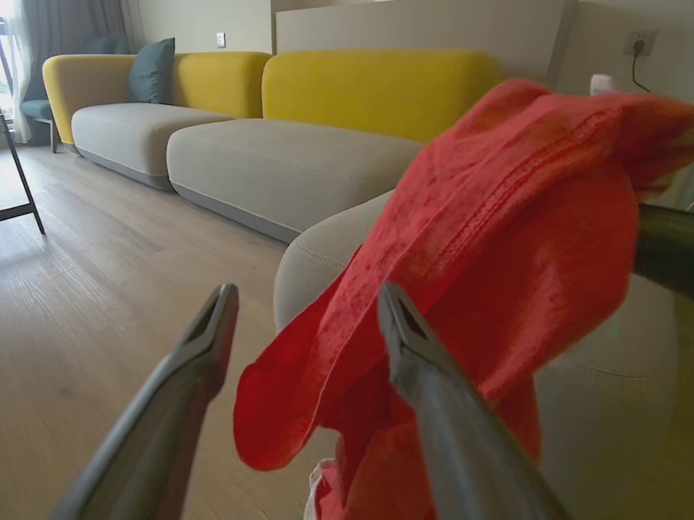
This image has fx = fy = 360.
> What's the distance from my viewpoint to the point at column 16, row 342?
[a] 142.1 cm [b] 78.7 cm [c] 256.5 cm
b
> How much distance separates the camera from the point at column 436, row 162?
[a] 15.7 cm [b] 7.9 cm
a
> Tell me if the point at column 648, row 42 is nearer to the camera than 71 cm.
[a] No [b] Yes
a
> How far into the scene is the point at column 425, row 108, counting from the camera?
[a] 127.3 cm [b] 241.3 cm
a
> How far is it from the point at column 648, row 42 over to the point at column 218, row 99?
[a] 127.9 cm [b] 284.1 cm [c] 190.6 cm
c
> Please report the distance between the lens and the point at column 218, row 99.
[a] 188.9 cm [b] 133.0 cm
a
